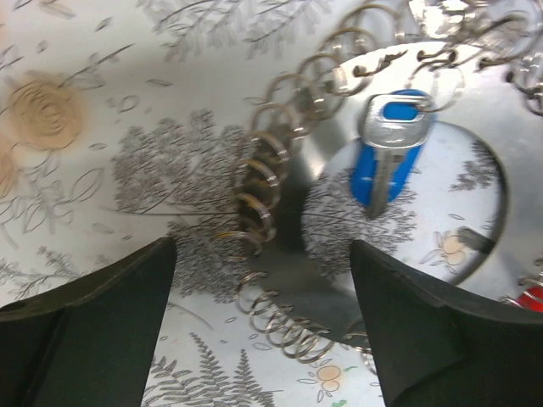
### Would a ruler show the blue-headed key as wider than 1.7 inches? (yes/no)
no

### Compute the real length of the blue-headed key. Measure in inches.
about 2 inches

### Give me the depth of the blue-headed key. Measure in inches.
about 5 inches

